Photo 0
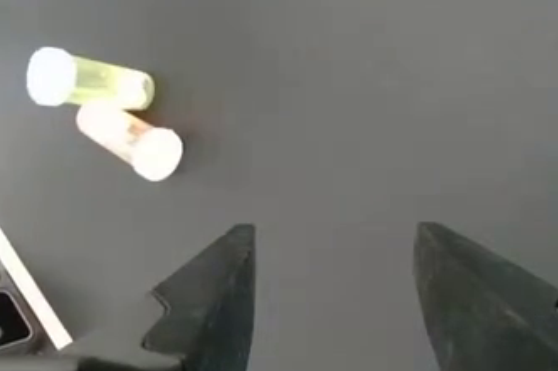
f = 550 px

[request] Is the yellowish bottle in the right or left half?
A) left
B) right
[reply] A
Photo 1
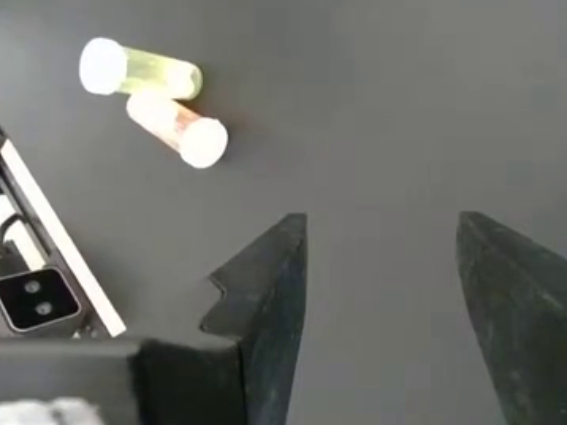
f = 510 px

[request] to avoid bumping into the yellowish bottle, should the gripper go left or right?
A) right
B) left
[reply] A
